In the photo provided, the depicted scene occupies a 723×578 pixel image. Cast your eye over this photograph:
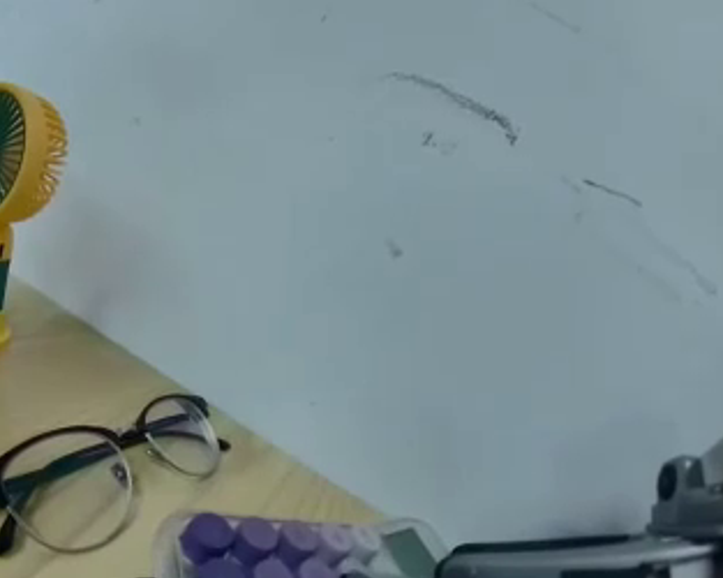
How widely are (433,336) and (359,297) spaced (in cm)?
4.8

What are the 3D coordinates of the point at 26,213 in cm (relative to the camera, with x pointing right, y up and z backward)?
(-16.4, 5.3, -13.1)

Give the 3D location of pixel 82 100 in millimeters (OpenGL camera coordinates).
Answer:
(-205, 172, -223)

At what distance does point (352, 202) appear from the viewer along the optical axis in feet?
0.699

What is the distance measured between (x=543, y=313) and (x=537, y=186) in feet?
0.232

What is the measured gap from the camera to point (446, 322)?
210mm

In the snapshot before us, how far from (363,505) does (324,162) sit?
8.52 inches

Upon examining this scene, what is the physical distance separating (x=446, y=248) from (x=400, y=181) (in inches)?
1.78

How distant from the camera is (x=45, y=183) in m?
0.131

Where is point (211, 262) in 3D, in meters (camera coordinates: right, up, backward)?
(-0.094, 0.021, -0.215)

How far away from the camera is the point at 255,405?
0.692 feet

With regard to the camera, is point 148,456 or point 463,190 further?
point 463,190

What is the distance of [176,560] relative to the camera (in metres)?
0.067

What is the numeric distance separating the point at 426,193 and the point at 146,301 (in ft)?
0.633

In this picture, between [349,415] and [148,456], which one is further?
[349,415]

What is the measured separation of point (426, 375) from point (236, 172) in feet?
0.556

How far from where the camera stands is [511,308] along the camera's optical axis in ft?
0.684

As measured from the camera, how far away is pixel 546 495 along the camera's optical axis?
0.672 ft

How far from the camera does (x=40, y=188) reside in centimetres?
12.9

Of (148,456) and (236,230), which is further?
(236,230)

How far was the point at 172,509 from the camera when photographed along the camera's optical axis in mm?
111
